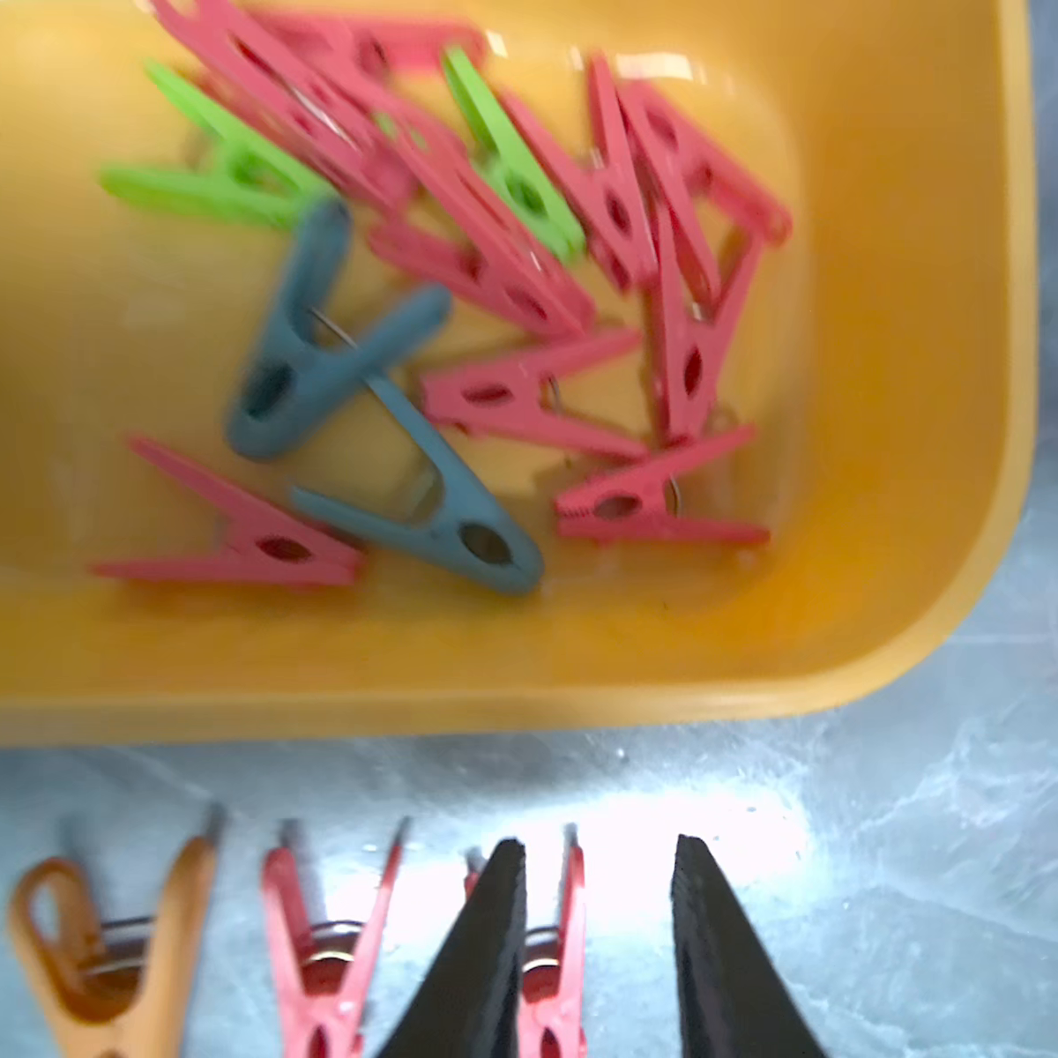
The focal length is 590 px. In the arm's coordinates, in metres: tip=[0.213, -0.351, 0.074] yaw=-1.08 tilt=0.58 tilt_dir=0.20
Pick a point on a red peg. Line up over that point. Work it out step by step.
Red peg: at (615, 509)
Where the gripper would land: (568, 762)
Gap right in the picture ≈ 0.011 m
Gap up in the picture ≈ 0.061 m
Picture right, in the arm's axes = (cos(yaw), sin(yaw)) = (cos(-1.08), sin(-1.08)) = (0.471, -0.882)
Picture up, in the arm's axes = (-sin(yaw), cos(yaw)) = (0.882, 0.471)
Move = gap right × picture right + gap up × picture up = 0.011 × (0.471, -0.882) + 0.061 × (0.882, 0.471) = (0.059, 0.019) m
New position = tip + move = (0.213, -0.351) + (0.059, 0.019) = (0.272, -0.332) m
Distance to move = √(0.059² + 0.019²) = 0.062 m
Lined up before the move (within 0.02 m)? 0.062 ≥ 0.02, so no
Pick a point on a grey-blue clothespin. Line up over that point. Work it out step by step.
Grey-blue clothespin: at (298, 383)
Where the gripper would land: (568, 762)
Gap right in the picture ≈ -0.061 m
Gap up in the picture ≈ 0.085 m
Picture right, in the arm's axes = (cos(yaw), sin(yaw)) = (cos(-1.08), sin(-1.08)) = (0.471, -0.882)
Picture up, in the arm's axes = (-sin(yaw), cos(yaw)) = (0.882, 0.471)
Move = gap right × picture right + gap up × picture up = -0.061 × (0.471, -0.882) + 0.085 × (0.882, 0.471) = (0.046, 0.094) m
New position = tip + move = (0.213, -0.351) + (0.046, 0.094) = (0.259, -0.257) m
Distance to move = √(0.046² + 0.094²) = 0.105 m
Lined up before the move (within 0.02 m)? 0.105 ≥ 0.02, so no
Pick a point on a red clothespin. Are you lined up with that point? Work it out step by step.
Red clothespin: at (275, 548)
Where the gripper would land: (568, 762)
Gap right in the picture ≈ -0.067 m
Gap up in the picture ≈ 0.051 m
Picture right, in the arm's axes = (cos(yaw), sin(yaw)) = (cos(-1.08), sin(-1.08)) = (0.471, -0.882)
Picture up, in the arm's axes = (-sin(yaw), cos(yaw)) = (0.882, 0.471)
Move = gap right × picture right + gap up × picture up = -0.067 × (0.471, -0.882) + 0.051 × (0.882, 0.471) = (0.013, 0.083) m
New position = tip + move = (0.213, -0.351) + (0.013, 0.083) = (0.226, -0.268) m
Distance to move = √(0.013² + 0.083²) = 0.084 m
Lined up (within 0.02 m)? 0.084 ≥ 0.02, so no
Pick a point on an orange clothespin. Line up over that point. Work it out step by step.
Orange clothespin: at (116, 1001)
Where the gripper would land: (568, 762)
Gap right in the picture ≈ -0.098 m
Gap up in the picture ≈ -0.041 m
Picture right, in the arm's axes = (cos(yaw), sin(yaw)) = (cos(-1.08), sin(-1.08)) = (0.471, -0.882)
Picture up, in the arm's axes = (-sin(yaw), cos(yaw)) = (0.882, 0.471)
Move = gap right × picture right + gap up × picture up = -0.098 × (0.471, -0.882) + (-0.041) × (0.882, 0.471) = (-0.082, 0.067) m
New position = tip + move = (0.213, -0.351) + (-0.082, 0.067) = (0.131, -0.284) m
Distance to move = √((-0.082)² + 0.067²) = 0.106 m
Lined up before the move (within 0.02 m)? 0.106 ≥ 0.02, so no
